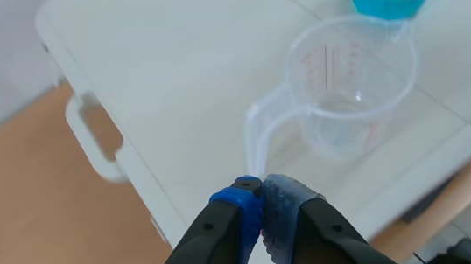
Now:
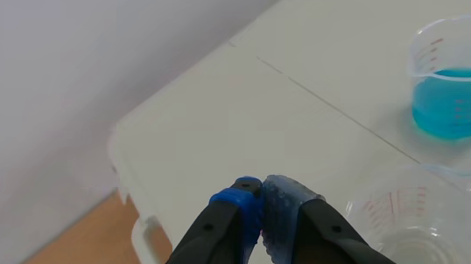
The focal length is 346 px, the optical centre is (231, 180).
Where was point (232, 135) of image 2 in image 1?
[174, 15]
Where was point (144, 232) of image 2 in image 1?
[79, 109]
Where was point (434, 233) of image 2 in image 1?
[358, 97]
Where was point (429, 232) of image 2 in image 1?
[354, 98]
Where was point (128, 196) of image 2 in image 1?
[61, 77]
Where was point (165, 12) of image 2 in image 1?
out of view
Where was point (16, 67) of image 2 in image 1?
out of view
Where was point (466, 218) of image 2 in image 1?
[388, 87]
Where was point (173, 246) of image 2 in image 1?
[111, 117]
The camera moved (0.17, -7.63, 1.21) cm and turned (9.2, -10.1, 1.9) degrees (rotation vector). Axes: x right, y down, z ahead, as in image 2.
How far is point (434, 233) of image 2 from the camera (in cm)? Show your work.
Match in image 1: (358, 97)
Lens distortion: small
With the camera's turn undone = (358, 97) rotated by (-9.2, 10.1, -1.9) degrees = (426, 144)
Parallax in y = 144 - 233 = -89 px
Pixels from centre = 144 - 180 = -36 px
Depth = (focal length × move down - pixels from centre × move ahead) / parallax = (346 × (-7.63) - (-36) × 1.21) / (-89) = (-2639.98 - (-43.56)) / (-89) = -2596.42 / (-89) = 29.2 cm
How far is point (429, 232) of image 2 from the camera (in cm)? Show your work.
Match in image 1: (354, 98)
Lens distortion: small
With the camera's turn undone = (354, 98) rotated by (-9.2, 10.1, -1.9) degrees = (422, 146)
Parallax in y = 146 - 232 = -86 px
Pixels from centre = 146 - 180 = -34 px
Depth = (focal length × move down - pixels from centre × move ahead) / parallax = (346 × (-7.63) - (-34) × 1.21) / (-86) = (-2639.98 - (-41.14)) / (-86) = -2598.84 / (-86) = 30.2 cm
